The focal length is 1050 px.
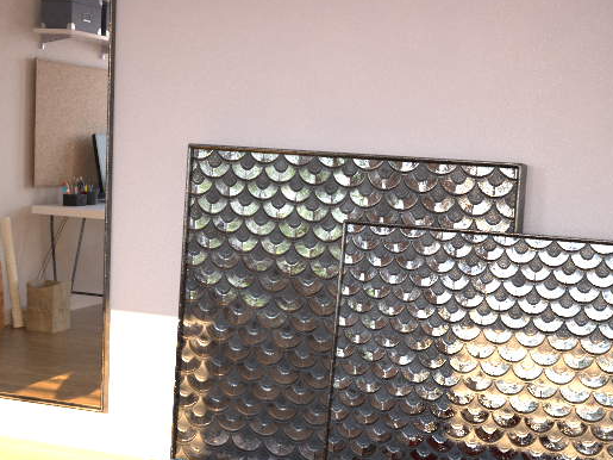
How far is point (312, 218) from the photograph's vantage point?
3.77m

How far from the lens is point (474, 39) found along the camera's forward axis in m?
3.59

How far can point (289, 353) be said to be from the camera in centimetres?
382

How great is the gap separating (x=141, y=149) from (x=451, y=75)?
126 cm

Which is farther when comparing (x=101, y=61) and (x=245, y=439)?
(x=101, y=61)

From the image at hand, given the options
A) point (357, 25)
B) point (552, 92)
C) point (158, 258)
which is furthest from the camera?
point (158, 258)

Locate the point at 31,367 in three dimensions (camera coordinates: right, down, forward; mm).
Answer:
(-1103, 556, 4376)

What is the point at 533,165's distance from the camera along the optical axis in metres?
3.55

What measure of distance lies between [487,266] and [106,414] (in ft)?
5.65

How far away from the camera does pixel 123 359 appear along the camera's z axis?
13.9 feet

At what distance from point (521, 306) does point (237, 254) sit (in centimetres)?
108

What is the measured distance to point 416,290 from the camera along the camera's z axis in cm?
355

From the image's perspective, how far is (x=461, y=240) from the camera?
11.5 feet

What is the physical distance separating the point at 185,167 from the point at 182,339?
647mm

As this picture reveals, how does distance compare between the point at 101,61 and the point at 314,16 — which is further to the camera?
the point at 101,61

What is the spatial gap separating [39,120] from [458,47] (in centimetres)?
171

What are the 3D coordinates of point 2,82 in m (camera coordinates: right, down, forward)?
(-1.20, -0.58, 4.32)

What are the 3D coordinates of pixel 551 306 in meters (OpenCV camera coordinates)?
(0.80, 0.25, 3.37)

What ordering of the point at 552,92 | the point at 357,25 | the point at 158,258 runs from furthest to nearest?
the point at 158,258
the point at 357,25
the point at 552,92

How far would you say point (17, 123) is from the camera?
4313mm

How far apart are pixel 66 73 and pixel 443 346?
6.06 ft

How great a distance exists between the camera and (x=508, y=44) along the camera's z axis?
11.7 ft

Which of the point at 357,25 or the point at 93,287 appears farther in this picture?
the point at 93,287
